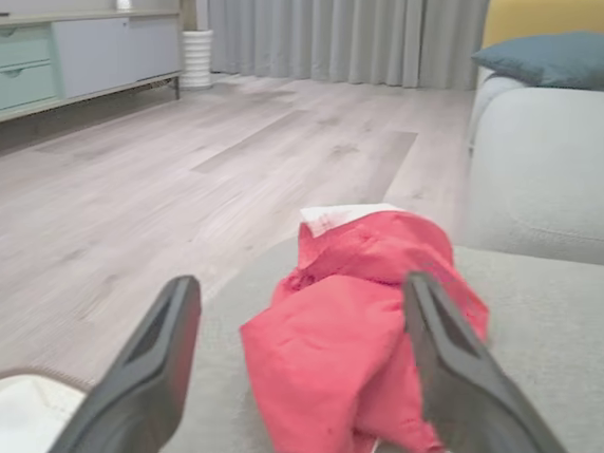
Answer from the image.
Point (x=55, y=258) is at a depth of 128.5 centimetres.
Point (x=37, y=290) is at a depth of 114.5 centimetres.
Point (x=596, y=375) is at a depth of 33.0 centimetres.
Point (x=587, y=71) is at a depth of 158.0 centimetres.
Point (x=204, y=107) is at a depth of 296.6 centimetres.
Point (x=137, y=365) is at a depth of 7.8 centimetres.
